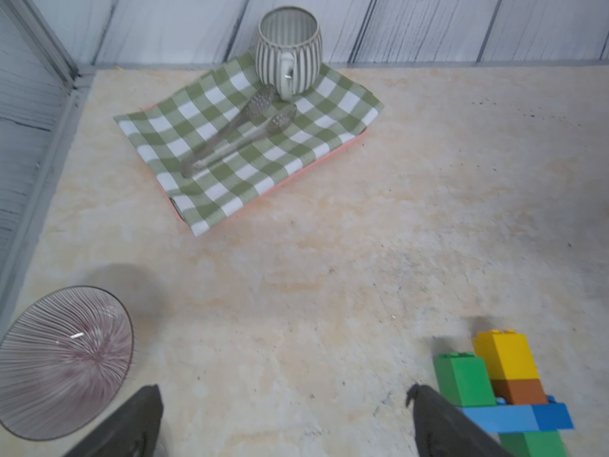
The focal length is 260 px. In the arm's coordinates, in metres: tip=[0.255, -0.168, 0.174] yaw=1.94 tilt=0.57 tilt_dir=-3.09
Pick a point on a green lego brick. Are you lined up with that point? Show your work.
Green lego brick: at (460, 370)
Going straight down, the gripper lands at: (244, 312)
Offset right in the picture: about 0.202 m
Offset up in the picture: about -0.050 m
Picture right, in the arm's axes = (cos(yaw), sin(yaw)) = (cos(1.94), sin(1.94)) = (-0.361, 0.933)
Picture up, in the arm's axes = (-sin(yaw), cos(yaw)) = (-0.933, -0.361)
Move = offset right * picture right + offset up * picture up = 0.202 * (-0.361, 0.933) + (-0.050) * (-0.933, -0.361) = (-0.026, 0.207) m
Target = tip + move = (0.255, -0.168) + (-0.026, 0.207) = (0.229, 0.039) m
Length of the move = sqrt((-0.026)^2 + 0.207^2) = 0.209 m
Lined up (within 0.02 m)? 0.209 >= 0.02, so no
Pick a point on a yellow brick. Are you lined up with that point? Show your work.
Yellow brick: at (505, 352)
Going straight down, the gripper lands at: (244, 312)
Offset right in the picture: about 0.249 m
Offset up in the picture: about -0.036 m
Picture right, in the arm's axes = (cos(yaw), sin(yaw)) = (cos(1.94), sin(1.94)) = (-0.361, 0.933)
Picture up, in the arm's axes = (-sin(yaw), cos(yaw)) = (-0.933, -0.361)
Move = offset right * picture right + offset up * picture up = 0.249 * (-0.361, 0.933) + (-0.036) * (-0.933, -0.361) = (-0.056, 0.245) m
Target = tip + move = (0.255, -0.168) + (-0.056, 0.245) = (0.199, 0.077) m
Length of the move = sqrt((-0.056)^2 + 0.245^2) = 0.251 m
Lined up (within 0.02 m)? 0.251 >= 0.02, so no
